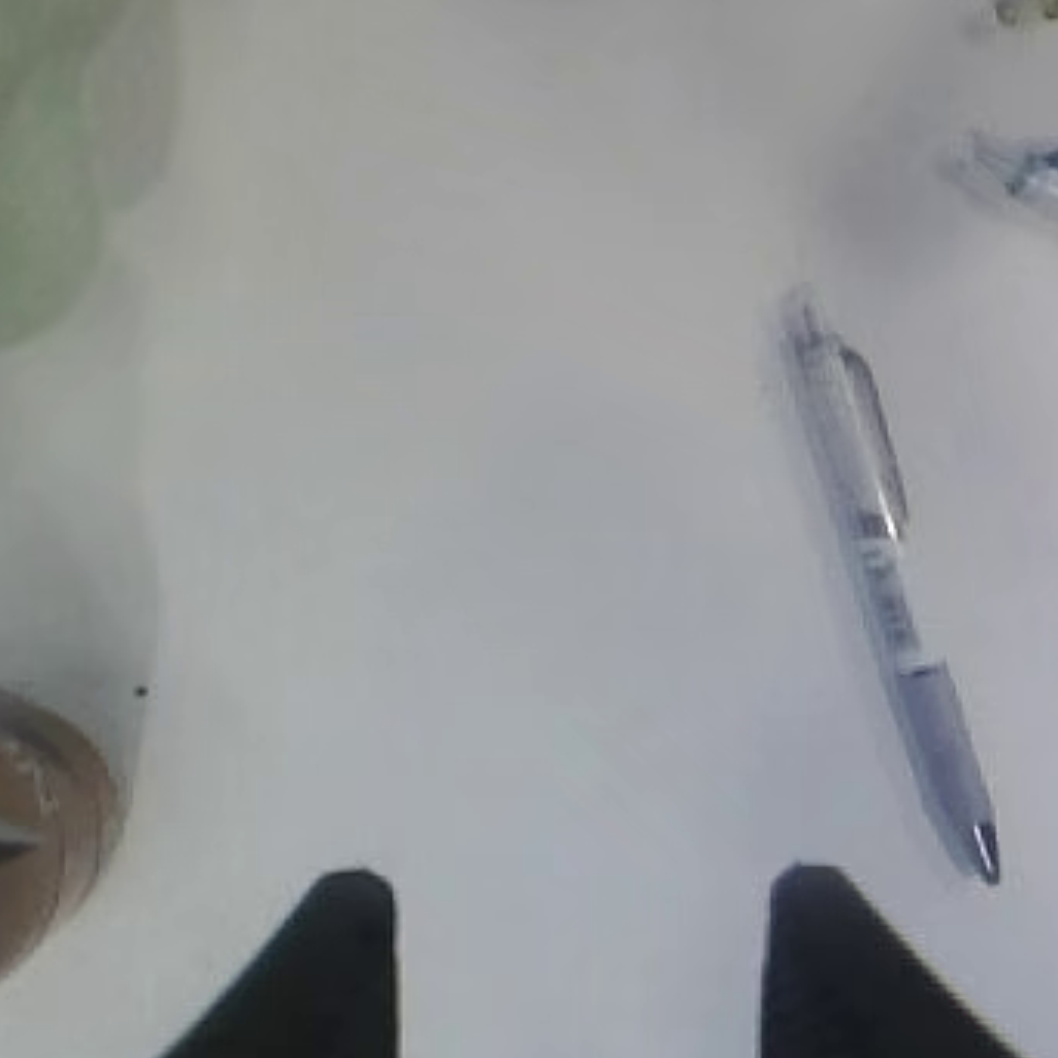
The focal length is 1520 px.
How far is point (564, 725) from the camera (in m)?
0.363
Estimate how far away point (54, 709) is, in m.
0.352
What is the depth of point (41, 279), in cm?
35.0
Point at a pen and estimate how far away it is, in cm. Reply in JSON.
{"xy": [833, 378], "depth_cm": 36.1}
